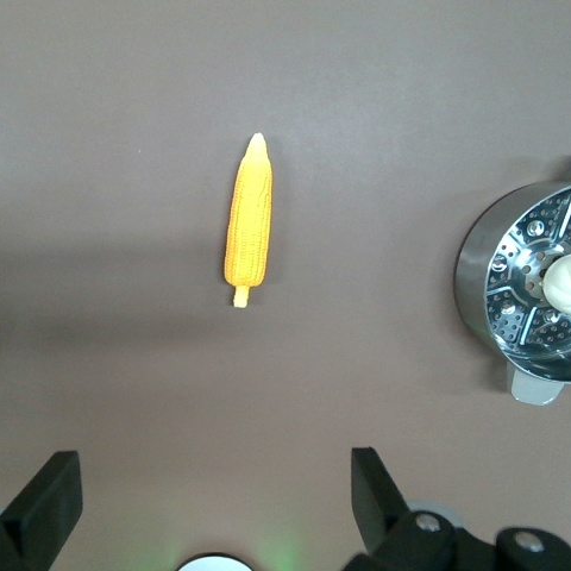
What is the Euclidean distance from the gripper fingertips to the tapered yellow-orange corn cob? about 0.403 m
